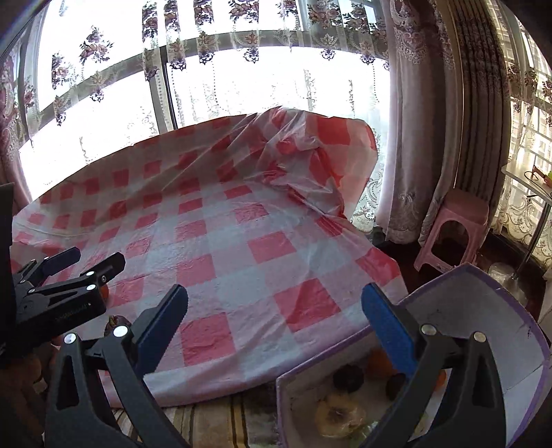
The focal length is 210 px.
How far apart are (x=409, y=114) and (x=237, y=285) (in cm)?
94.8

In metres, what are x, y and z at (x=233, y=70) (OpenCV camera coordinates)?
(-0.141, -0.530, 0.565)

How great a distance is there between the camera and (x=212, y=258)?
0.30 m

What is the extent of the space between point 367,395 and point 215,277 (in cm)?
26.1

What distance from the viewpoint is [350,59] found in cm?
66.7

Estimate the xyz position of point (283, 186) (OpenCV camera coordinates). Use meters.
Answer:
(0.016, -0.083, 0.428)

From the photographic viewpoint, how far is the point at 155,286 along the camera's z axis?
0.847 ft

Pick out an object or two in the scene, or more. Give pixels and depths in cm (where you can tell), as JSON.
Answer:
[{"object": "purple-rimmed white box", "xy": [483, 296]}, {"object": "pink plastic stool", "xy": [455, 227], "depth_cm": 107.9}, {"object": "glass side table", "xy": [531, 186]}]

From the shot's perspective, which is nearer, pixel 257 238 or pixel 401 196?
pixel 257 238

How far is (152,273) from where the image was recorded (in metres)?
0.28

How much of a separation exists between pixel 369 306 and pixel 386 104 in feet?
3.47

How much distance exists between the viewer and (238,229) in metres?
0.35

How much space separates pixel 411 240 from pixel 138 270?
1239 mm

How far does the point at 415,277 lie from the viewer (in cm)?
98.3

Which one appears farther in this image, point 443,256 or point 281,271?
point 443,256

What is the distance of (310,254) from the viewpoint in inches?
11.06

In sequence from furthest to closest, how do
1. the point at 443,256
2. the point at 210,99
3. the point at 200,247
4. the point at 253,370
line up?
1. the point at 443,256
2. the point at 210,99
3. the point at 200,247
4. the point at 253,370

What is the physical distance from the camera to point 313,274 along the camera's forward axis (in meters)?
0.25
